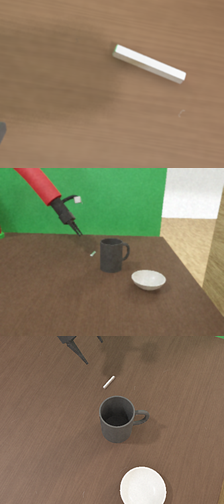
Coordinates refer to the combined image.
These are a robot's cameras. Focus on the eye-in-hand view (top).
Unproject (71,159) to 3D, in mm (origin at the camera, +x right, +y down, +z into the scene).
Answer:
(-22, 42, 179)

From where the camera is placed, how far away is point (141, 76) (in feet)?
0.66

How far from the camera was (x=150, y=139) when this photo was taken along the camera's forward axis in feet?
0.63

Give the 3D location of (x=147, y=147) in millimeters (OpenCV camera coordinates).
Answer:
(21, 38, 192)

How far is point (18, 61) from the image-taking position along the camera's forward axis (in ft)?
0.60

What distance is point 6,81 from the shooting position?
0.18m

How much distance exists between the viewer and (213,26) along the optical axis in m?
0.22

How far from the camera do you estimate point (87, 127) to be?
0.18 m

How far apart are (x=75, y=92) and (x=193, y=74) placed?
0.08m

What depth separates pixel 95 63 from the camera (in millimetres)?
194

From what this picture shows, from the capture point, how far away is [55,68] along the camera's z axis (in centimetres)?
18.7

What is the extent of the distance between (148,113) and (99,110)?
3.0cm

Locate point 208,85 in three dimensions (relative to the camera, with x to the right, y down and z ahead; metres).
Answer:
(0.062, 0.001, 0.210)

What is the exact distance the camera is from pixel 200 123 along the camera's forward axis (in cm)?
20.3
